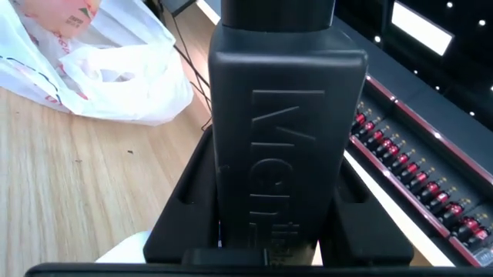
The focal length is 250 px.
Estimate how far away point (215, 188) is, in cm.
8.4
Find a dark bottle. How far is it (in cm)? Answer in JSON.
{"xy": [430, 191], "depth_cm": 157.0}
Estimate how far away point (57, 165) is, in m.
0.188
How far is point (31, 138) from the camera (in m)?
0.188
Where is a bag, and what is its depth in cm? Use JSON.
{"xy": [106, 74], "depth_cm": 29.2}
